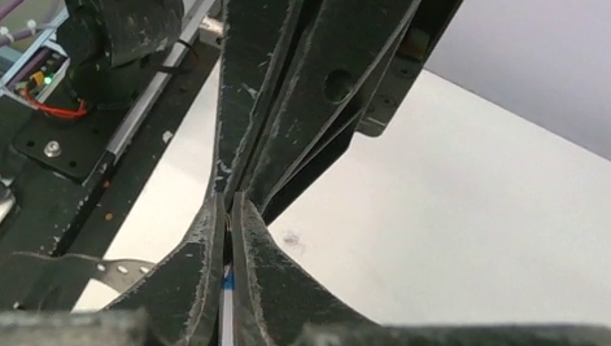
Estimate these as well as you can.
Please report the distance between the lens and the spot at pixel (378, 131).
20.9 cm
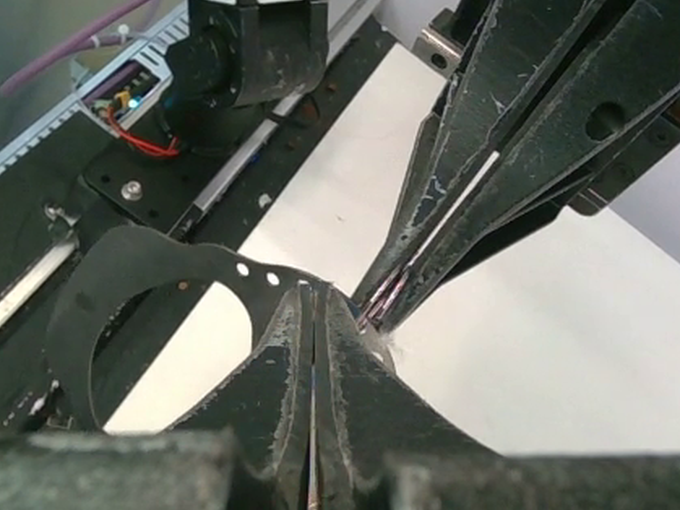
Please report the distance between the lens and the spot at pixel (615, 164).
19.6 cm
